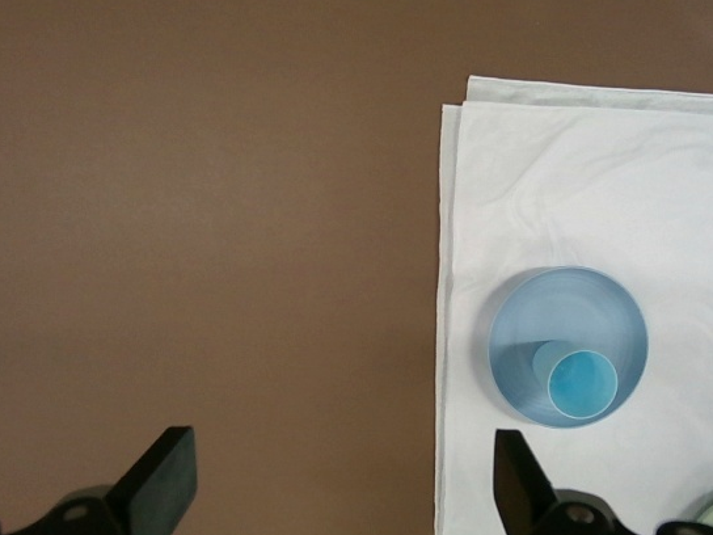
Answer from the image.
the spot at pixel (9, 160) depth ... 0.612 m.
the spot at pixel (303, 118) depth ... 0.609 m.
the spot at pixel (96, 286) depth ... 0.621 m.
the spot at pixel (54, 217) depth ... 0.616 m.
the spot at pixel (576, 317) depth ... 0.615 m.
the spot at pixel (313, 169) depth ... 0.613 m.
